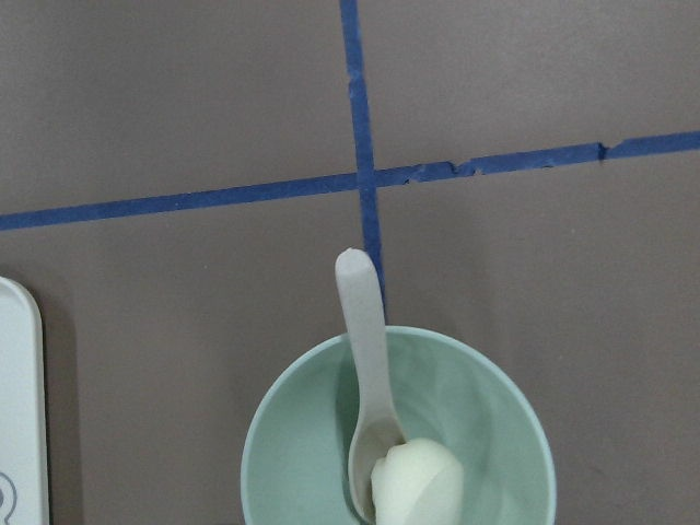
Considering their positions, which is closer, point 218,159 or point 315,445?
point 315,445

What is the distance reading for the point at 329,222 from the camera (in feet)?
0.94

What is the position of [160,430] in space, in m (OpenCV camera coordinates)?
(-0.111, 0.098, 0.293)

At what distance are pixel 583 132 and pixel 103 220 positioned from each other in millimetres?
280

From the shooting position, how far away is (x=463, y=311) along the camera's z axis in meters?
0.27

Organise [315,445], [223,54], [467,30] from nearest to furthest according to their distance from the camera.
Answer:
1. [315,445]
2. [467,30]
3. [223,54]

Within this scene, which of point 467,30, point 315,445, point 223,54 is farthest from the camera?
point 223,54

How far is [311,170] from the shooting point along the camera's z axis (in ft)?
0.95

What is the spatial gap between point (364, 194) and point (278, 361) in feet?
0.35

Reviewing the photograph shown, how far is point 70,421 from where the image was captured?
301mm

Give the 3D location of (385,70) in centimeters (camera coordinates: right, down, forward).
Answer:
(1.9, -10.8, 28.7)

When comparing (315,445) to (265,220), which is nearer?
(315,445)

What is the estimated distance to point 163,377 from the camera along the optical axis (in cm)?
29.4

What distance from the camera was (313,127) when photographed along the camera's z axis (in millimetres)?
291

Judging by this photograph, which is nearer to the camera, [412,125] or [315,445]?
[315,445]

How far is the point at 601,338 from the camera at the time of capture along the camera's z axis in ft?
0.86

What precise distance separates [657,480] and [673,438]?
23mm

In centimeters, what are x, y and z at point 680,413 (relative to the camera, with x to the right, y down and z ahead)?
(16.7, 7.8, 25.5)

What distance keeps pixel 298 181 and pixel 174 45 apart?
11.6cm

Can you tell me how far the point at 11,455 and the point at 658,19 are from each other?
17.49 inches

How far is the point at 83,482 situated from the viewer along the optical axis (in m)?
0.30

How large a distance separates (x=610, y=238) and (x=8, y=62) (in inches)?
14.98

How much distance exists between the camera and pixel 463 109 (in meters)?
0.28
